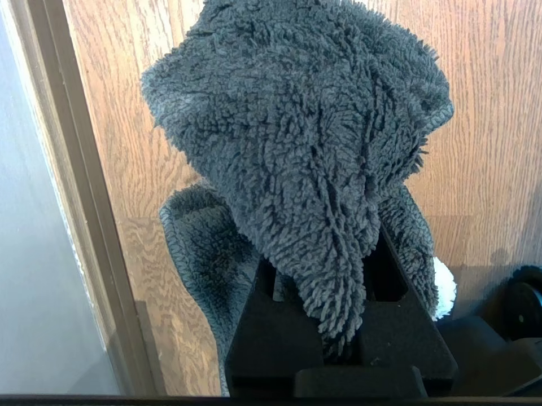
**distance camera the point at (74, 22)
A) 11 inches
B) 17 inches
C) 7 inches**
B)

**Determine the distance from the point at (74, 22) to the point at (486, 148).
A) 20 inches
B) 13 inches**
A)

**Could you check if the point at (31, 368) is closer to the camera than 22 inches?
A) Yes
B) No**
A)

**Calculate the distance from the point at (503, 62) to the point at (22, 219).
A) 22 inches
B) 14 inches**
A)

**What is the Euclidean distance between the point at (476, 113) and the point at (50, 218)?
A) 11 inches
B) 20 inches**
B)

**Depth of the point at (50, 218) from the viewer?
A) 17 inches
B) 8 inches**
A)

